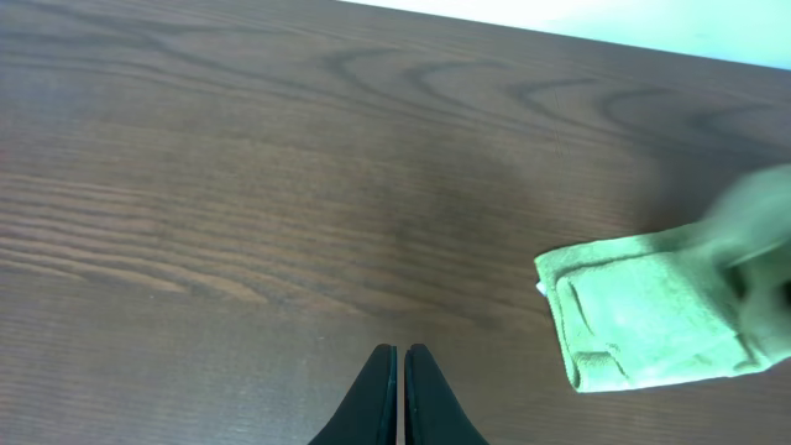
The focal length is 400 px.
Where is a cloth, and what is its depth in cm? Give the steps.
Position in the image: (669, 298)
Endpoints: (666, 231), (707, 377)
Span in pixels = √((707 − 666)² + (377 − 231)²) = 152 px
Physical span ≈ 12.5 cm
Depth = focal length × physical span / span in pixels = 400 × 12.5 / 152 = 32.9 cm
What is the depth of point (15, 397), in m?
0.259
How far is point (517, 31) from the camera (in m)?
0.461
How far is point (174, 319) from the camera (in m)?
0.290
